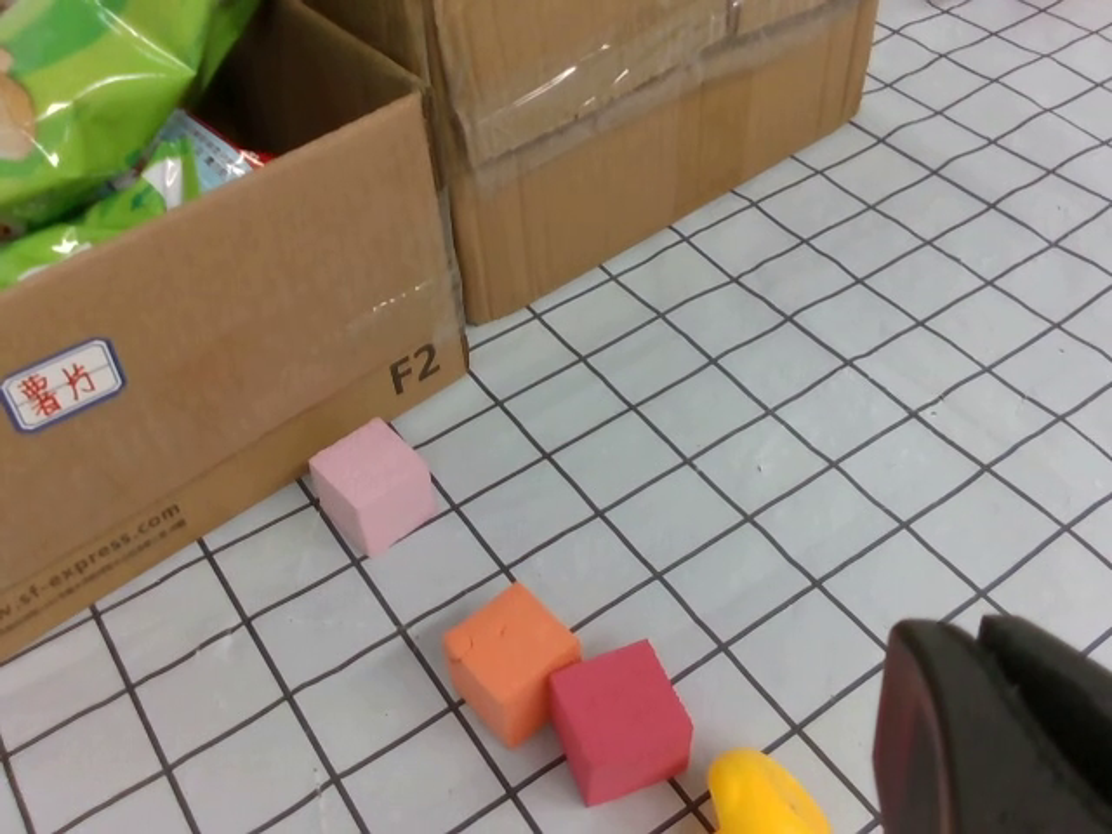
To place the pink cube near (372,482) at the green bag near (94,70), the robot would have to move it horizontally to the left in the image.
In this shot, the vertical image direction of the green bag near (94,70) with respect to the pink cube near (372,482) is up.
